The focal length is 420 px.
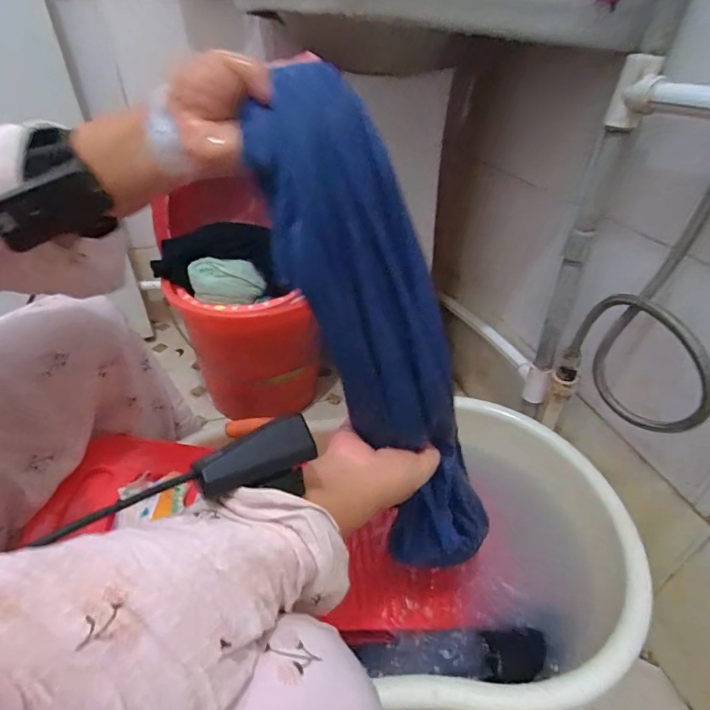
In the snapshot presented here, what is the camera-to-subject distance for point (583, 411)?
63.8 centimetres

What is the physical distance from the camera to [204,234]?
75.4cm

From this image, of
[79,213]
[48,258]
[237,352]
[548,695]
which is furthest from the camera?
[237,352]

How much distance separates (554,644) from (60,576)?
0.524 metres

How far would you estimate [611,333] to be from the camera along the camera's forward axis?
52.6 centimetres

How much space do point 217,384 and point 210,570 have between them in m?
0.662

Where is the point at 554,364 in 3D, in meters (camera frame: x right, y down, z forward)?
(0.307, 0.014, 0.650)

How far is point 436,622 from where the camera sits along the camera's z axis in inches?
19.50

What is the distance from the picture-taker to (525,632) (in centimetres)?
49.6

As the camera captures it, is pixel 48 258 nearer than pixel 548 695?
Yes

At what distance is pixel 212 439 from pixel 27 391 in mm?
243

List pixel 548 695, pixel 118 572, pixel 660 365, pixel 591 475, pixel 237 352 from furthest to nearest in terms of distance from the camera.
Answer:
pixel 237 352 > pixel 591 475 > pixel 660 365 > pixel 548 695 > pixel 118 572

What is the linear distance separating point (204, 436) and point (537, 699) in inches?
18.80

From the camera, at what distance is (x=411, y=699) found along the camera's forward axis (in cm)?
38.6

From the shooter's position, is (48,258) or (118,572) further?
(48,258)

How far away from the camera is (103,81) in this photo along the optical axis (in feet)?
3.079

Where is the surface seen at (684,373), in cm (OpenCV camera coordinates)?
(36.5, 2.1, 46.9)

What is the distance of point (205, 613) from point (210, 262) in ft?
2.064

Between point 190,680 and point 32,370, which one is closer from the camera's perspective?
point 190,680

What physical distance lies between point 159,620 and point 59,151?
0.937ft

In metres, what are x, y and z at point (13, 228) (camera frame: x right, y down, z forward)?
(-0.210, -0.078, 0.261)

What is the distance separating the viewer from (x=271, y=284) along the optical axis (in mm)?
730

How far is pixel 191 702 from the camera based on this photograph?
0.167m
